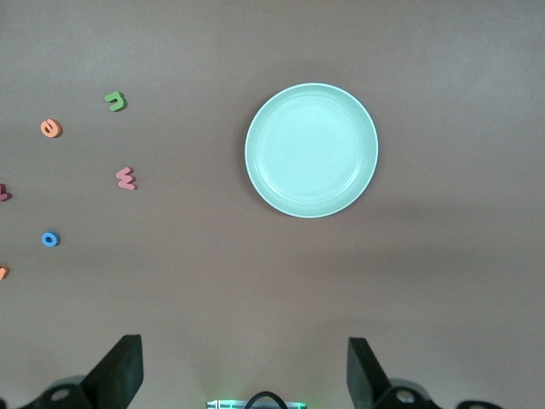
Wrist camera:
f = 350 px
which direction should the robot hand go, and how much, to face the blue plate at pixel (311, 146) straight on
[centimeters]
Right: 7.7 centimeters / up: 12.5 centimeters
Determine if the end effector, advanced 88 centimeters along its pointing direction, would still be short of the blue plate. Answer yes or no.
No
